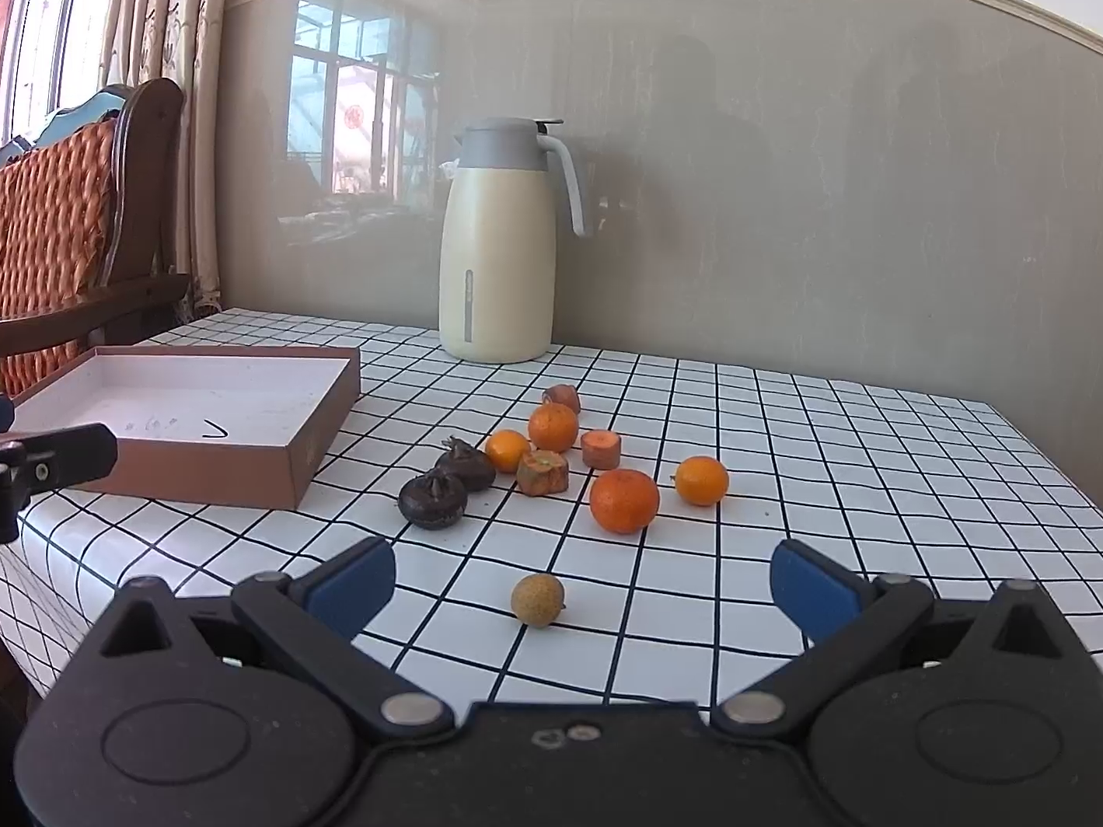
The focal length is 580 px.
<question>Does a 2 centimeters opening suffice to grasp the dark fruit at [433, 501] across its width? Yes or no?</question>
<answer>no</answer>
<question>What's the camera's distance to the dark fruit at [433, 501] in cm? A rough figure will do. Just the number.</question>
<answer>34</answer>
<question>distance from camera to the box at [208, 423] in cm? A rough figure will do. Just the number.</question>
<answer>44</answer>
